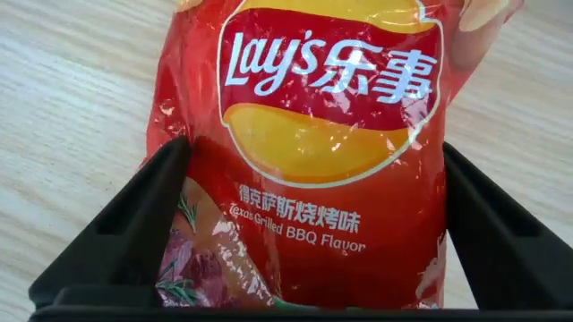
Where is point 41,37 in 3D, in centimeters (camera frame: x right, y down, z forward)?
(-15.0, -7.5, 17.3)

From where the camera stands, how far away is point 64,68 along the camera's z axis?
0.559 feet

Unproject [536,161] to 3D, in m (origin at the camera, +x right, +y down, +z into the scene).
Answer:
(0.150, 0.000, 0.177)

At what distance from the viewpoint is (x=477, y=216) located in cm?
8.6

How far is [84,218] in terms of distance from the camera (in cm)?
15.5

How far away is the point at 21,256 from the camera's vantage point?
0.150m

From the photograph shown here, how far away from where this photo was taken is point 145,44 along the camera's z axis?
177 mm

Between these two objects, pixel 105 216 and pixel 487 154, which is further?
pixel 487 154

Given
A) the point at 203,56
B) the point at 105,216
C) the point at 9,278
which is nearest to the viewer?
the point at 105,216

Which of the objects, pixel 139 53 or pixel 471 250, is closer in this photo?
pixel 471 250

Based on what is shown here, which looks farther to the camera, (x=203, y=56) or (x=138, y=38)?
(x=138, y=38)

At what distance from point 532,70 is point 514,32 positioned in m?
0.028

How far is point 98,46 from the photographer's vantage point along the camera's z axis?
175mm

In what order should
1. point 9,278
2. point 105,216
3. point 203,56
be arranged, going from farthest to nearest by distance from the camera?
point 9,278, point 203,56, point 105,216

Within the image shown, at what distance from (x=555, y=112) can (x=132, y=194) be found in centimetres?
24.0

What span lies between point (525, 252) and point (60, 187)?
0.202 m

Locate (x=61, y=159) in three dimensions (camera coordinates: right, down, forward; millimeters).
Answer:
(-127, -1, 160)

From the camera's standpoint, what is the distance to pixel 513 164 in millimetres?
176

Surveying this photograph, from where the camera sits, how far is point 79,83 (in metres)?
0.169

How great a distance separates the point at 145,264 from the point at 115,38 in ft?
0.512

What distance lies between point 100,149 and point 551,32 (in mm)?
295

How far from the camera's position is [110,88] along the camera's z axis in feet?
0.558

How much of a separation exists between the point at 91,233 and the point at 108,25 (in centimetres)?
15.8
